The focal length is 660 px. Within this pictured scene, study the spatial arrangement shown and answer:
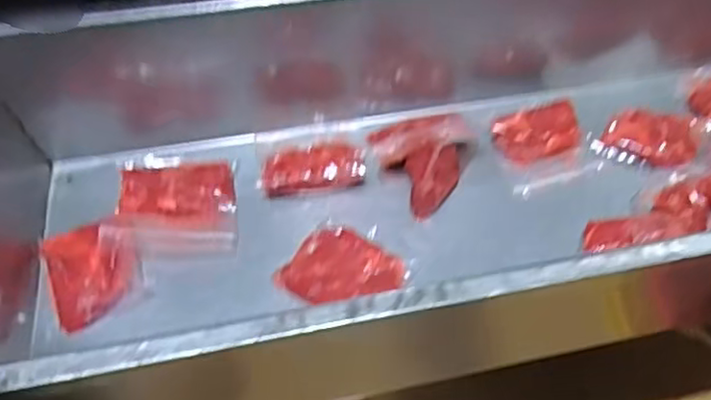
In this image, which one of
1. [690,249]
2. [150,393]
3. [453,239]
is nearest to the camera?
[690,249]

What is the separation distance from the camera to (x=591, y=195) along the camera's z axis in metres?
0.953

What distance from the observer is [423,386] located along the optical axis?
137.3cm

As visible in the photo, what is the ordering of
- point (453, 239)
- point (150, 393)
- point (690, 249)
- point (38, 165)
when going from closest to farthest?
1. point (690, 249)
2. point (453, 239)
3. point (38, 165)
4. point (150, 393)

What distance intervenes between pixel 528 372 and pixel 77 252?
87.2cm

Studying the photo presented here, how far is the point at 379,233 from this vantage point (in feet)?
3.109

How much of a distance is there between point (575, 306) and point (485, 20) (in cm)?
60.5

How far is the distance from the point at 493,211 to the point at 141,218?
1.593 feet

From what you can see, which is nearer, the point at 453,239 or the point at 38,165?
the point at 453,239

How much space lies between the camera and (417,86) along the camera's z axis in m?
1.059

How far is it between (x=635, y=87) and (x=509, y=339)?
1.878ft

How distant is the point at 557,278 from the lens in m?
0.620

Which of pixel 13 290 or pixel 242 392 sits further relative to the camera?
pixel 242 392

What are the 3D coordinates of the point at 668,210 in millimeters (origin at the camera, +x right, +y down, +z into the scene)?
(455, 12, 902)

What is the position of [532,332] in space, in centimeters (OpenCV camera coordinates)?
(37.7, 28.0, 134.8)

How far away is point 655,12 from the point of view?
112.0 cm

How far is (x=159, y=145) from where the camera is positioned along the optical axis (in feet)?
3.676

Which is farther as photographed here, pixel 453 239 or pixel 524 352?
pixel 524 352

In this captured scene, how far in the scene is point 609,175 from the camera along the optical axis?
967 mm

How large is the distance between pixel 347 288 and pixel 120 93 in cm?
47.3

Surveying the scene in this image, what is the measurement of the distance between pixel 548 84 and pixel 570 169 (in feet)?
0.768

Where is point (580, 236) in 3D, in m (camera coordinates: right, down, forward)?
(0.326, 0.051, 0.917)

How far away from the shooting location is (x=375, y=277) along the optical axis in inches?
34.68
